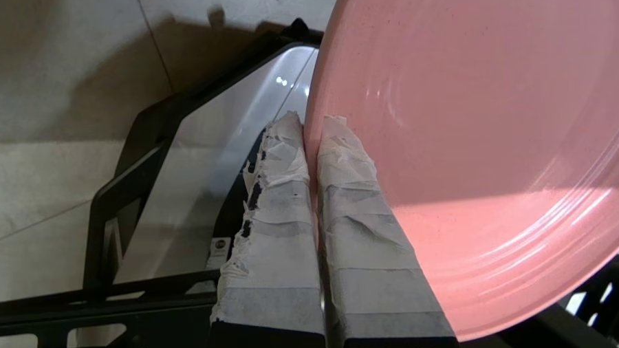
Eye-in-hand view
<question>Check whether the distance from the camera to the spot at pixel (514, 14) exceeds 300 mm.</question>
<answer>No.</answer>
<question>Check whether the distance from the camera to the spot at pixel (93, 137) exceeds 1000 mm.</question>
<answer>No.</answer>
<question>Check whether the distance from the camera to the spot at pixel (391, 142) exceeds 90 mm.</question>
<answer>Yes.</answer>
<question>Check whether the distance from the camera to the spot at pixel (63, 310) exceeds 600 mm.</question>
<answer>No.</answer>
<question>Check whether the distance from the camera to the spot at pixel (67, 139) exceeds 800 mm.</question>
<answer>No.</answer>
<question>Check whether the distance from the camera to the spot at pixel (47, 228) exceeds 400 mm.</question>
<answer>Yes.</answer>
